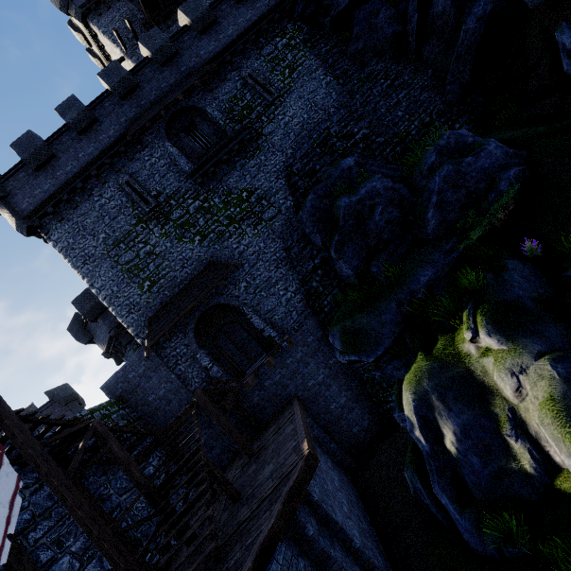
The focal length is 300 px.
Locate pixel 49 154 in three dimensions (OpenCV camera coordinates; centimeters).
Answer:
(-1261, -700, 1576)

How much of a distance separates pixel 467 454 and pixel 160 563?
7769 millimetres

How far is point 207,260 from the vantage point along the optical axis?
1582 centimetres

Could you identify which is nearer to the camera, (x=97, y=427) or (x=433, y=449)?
(x=433, y=449)

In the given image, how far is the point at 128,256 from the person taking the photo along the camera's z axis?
15773 mm

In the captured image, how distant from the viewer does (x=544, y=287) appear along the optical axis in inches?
323

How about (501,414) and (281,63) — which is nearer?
(501,414)

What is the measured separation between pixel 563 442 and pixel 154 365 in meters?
14.9

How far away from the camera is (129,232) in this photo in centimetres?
1595

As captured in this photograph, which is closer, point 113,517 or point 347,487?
point 113,517

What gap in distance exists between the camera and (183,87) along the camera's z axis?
633 inches

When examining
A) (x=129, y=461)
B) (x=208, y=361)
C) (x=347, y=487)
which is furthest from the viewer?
(x=208, y=361)

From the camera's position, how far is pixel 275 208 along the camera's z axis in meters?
16.3

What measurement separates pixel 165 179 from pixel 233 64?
7.90 m

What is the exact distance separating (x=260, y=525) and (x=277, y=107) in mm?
18638

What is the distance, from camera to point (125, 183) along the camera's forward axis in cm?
1620

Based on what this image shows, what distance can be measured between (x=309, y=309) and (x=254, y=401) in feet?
17.2

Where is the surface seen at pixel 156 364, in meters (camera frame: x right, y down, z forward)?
(-6.42, 3.91, 14.94)

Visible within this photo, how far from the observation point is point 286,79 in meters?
17.4

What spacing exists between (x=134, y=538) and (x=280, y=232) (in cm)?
1340

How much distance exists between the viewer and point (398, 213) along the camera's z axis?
39.4 feet

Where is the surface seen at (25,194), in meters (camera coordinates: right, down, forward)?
(-13.85, -4.87, 15.73)

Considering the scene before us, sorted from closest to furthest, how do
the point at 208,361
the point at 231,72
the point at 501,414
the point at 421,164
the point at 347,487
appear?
the point at 501,414 → the point at 347,487 → the point at 421,164 → the point at 208,361 → the point at 231,72
